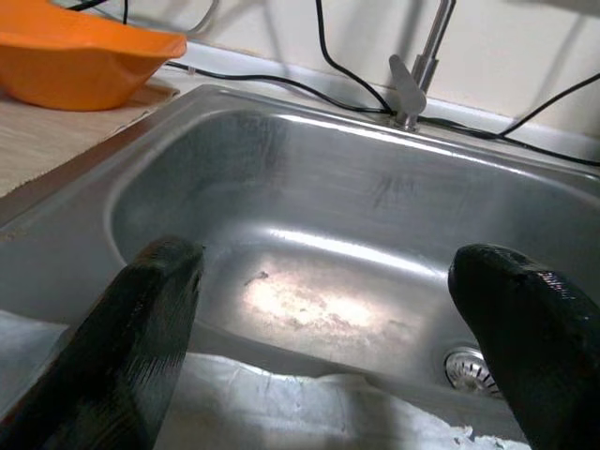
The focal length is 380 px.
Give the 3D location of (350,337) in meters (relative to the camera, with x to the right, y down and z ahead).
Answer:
(0.054, 0.128, 0.409)

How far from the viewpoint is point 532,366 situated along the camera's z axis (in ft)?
0.23

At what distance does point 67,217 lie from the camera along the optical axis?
0.571 feet

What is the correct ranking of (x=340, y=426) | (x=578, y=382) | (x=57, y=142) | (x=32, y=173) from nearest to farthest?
1. (x=578, y=382)
2. (x=340, y=426)
3. (x=32, y=173)
4. (x=57, y=142)

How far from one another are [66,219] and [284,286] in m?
0.29

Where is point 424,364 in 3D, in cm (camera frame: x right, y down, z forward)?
(13.5, 15.8, 41.0)

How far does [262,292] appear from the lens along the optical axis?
42.7 centimetres

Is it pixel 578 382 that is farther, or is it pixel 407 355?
pixel 407 355

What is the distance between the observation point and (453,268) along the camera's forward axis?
10.2cm

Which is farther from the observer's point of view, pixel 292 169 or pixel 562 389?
pixel 292 169

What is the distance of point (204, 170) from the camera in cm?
38.4

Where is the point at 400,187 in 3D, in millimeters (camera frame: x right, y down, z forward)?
(126, -41, 474)

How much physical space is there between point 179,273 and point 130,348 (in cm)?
2.2

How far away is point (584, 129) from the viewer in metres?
0.53

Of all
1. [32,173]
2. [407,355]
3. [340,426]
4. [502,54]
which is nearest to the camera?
[340,426]

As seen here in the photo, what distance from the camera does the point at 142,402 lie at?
0.215 feet

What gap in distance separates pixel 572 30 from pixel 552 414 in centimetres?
57.3

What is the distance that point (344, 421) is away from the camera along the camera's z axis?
0.355 ft

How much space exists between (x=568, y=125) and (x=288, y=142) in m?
0.40

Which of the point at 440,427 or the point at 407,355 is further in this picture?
the point at 407,355

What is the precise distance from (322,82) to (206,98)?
0.18 metres

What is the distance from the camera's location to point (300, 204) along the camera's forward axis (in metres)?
0.49

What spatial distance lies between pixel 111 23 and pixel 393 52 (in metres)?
0.34
